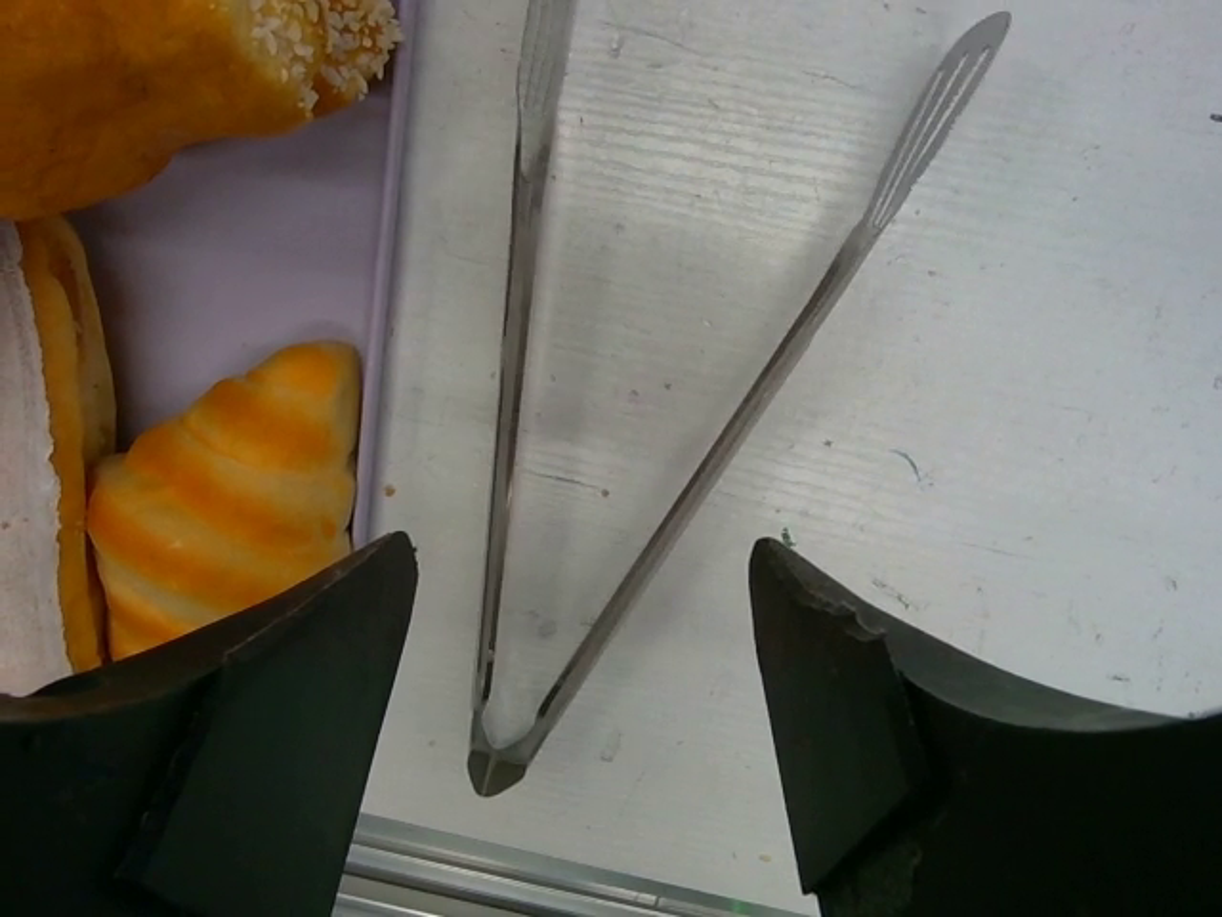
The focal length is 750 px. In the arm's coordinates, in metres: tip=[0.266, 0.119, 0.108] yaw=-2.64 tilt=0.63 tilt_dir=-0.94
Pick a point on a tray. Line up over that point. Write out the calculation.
Tray: pixel (256, 247)
Where the gripper would land: (620, 442)
Offset right in the picture ≈ -0.114 m
Offset up in the picture ≈ 0.060 m
Picture right, in the arm's axes = (cos(yaw), sin(yaw)) = (cos(-2.64), sin(-2.64)) = (-0.877, -0.481)
Picture up, in the arm's axes = (-sin(yaw), cos(yaw)) = (0.481, -0.877)
Move = offset right × picture right + offset up × picture up = -0.114 × (-0.877, -0.481) + 0.060 × (0.481, -0.877) = (0.129, 0.002) m
New position = tip + move = (0.266, 0.119) + (0.129, 0.002) = (0.395, 0.121) m
Distance to move = √(0.129² + 0.002²) = 0.129 m
Lined up to begin with (within 0.02 m)? 0.129 ≥ 0.02, so no
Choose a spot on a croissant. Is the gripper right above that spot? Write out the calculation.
Croissant: pixel (222, 507)
Where the gripper would land: (620, 442)
Offset right in the picture ≈ -0.110 m
Offset up in the picture ≈ -0.011 m
Picture right, in the arm's axes = (cos(yaw), sin(yaw)) = (cos(-2.64), sin(-2.64)) = (-0.877, -0.481)
Picture up, in the arm's axes = (-sin(yaw), cos(yaw)) = (0.481, -0.877)
Move = offset right × picture right + offset up × picture up = -0.110 × (-0.877, -0.481) + (-0.011) × (0.481, -0.877) = (0.091, 0.063) m
New position = tip + move = (0.266, 0.119) + (0.091, 0.063) = (0.357, 0.182) m
Distance to move = √(0.091² + 0.063²) = 0.111 m
Lined up (within 0.02 m)? 0.111 ≥ 0.02, so no
